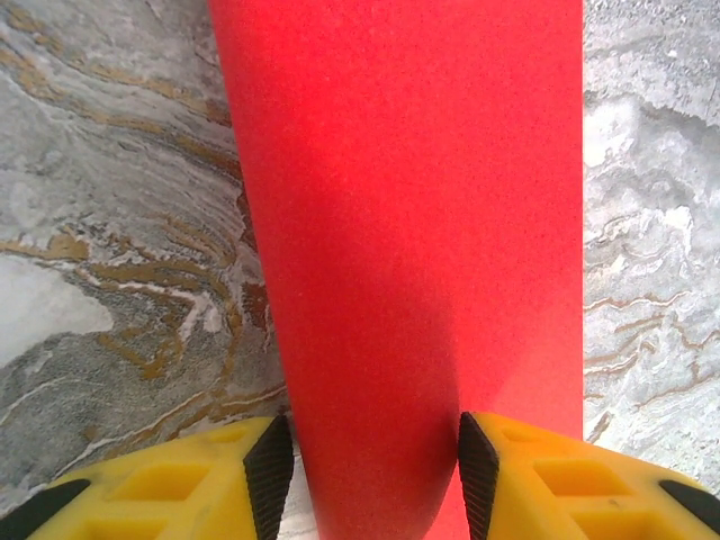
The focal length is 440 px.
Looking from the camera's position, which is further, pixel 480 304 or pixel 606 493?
pixel 480 304

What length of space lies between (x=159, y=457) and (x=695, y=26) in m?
0.17

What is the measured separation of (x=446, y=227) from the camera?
3.63 inches

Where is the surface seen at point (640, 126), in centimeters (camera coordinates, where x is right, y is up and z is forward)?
(7.5, 3.9, 11.9)

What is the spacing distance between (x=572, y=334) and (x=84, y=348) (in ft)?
0.38

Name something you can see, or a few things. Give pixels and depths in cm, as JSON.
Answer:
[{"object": "paper", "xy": [405, 225], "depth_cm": 8.7}]

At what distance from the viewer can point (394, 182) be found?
8.4cm

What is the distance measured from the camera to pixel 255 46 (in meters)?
0.07

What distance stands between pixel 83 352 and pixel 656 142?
0.485 feet

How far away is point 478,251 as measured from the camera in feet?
0.32

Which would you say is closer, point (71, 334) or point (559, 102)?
point (71, 334)

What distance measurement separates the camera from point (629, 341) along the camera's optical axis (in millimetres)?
136

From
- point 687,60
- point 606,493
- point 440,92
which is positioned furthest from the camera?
point 687,60

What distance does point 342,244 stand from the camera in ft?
0.27

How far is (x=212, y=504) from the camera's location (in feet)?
0.19

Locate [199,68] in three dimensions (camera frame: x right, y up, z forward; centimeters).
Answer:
(-2.8, 3.4, 7.4)

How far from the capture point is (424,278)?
0.301 feet

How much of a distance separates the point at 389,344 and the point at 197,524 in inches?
1.85
